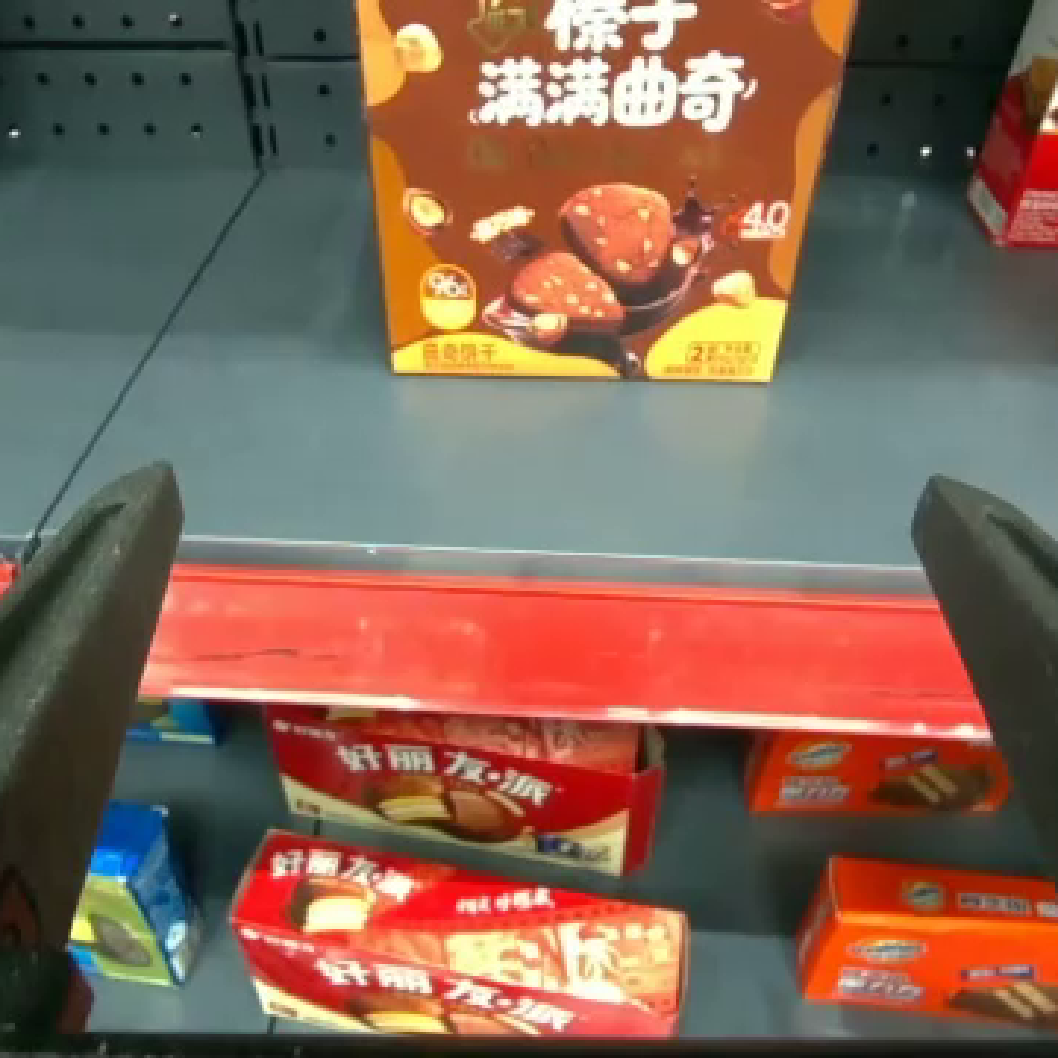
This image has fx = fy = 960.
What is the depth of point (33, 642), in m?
0.09
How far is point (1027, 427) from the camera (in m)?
0.32
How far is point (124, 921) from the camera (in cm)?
55.7
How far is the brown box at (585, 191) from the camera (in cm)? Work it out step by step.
Actual size ≈ 13.6 cm
Opposite edges: (374, 191), (812, 191)
Size in pixels = 812 - 374 = 438 px
Distance from the camera = focal length · actual size / size in pixels = 960 · 13.6 / 438 = 29.8 cm
